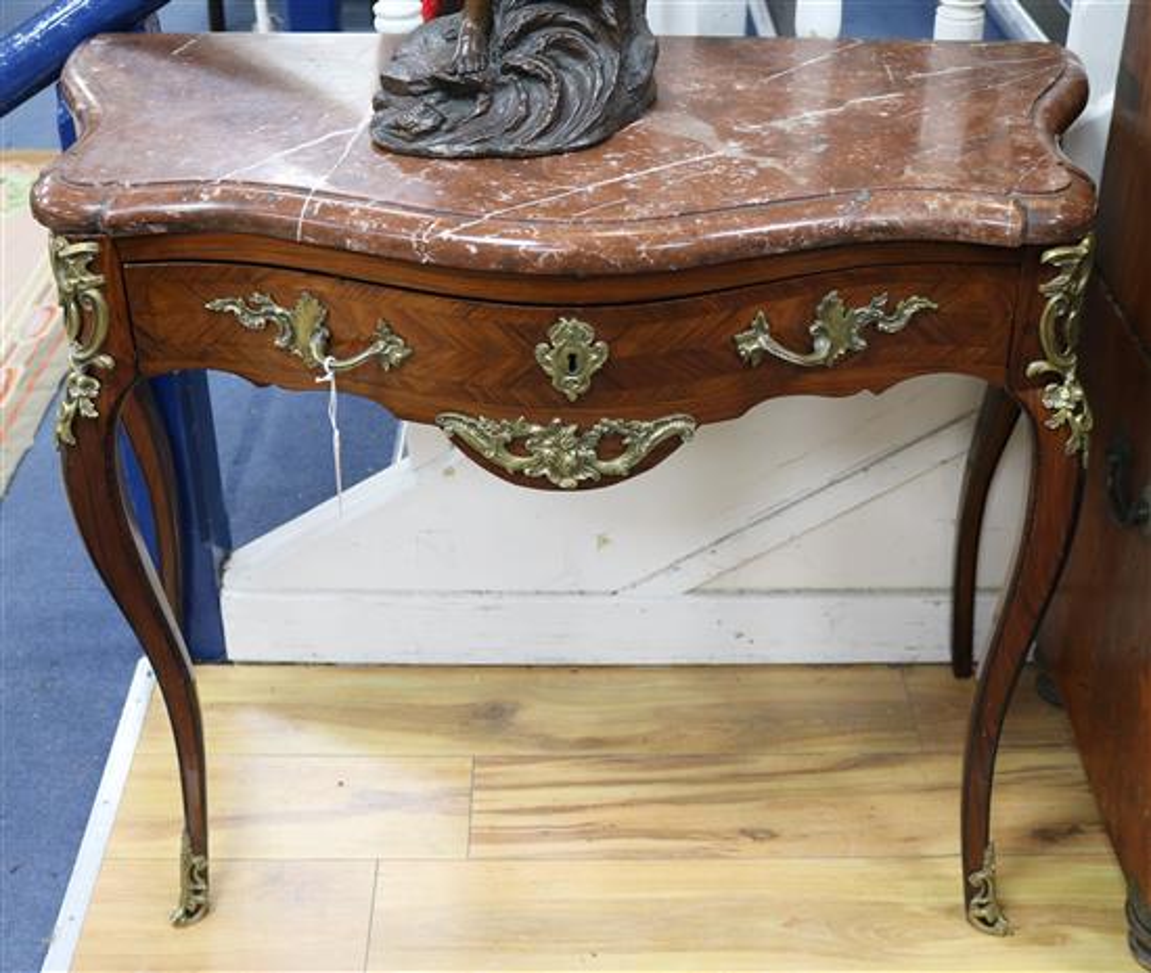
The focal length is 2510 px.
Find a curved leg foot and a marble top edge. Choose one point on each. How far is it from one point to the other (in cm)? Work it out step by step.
Curved leg foot: at (116, 519), depth ≈ 240.1 cm
Marble top edge: at (587, 178), depth ≈ 222.4 cm
Gap across the image ≈ 54.3 cm
Depth gap = 240.1 - 222.4 = 17.7 cm
Total distance = sqrt(gap across the image^2 + depth gap^2) = sqrt(54.3^2 + 17.7^2) = 57.1 cm
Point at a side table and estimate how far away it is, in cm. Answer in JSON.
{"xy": [578, 287], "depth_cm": 219.0}
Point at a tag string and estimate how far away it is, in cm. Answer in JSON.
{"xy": [335, 427], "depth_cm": 233.9}
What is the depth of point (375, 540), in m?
2.961
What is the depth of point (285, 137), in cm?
230.4
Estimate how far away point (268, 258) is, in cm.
223.7
